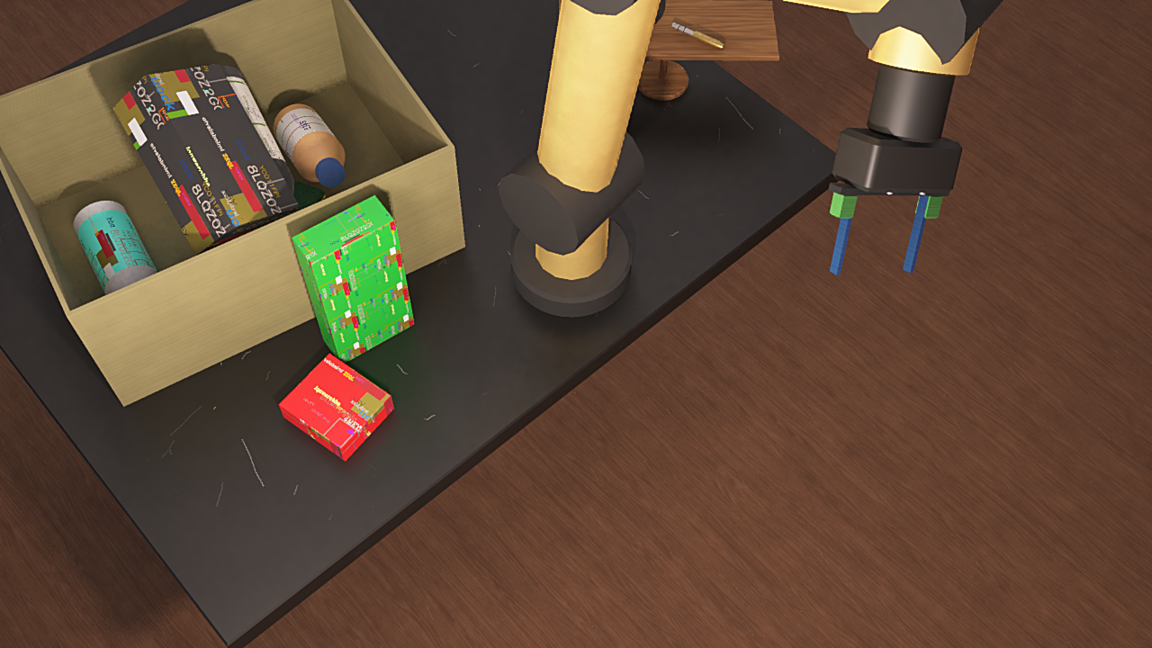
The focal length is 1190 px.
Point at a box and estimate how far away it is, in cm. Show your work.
Pixel: (355, 278)
Endpoints: (310, 294), (403, 265)
Size in the image = √((403 - 310)² + (294 - 265)²) = 97 px
Physical size ≈ 9.7 cm
Depth = focal length · physical size / size in the image = 1190 · 9.7 / 97 = 119.0 cm
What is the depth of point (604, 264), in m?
1.291
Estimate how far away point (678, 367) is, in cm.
201.9
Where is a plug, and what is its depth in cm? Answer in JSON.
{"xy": [699, 36], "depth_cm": 139.0}
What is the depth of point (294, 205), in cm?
121.7
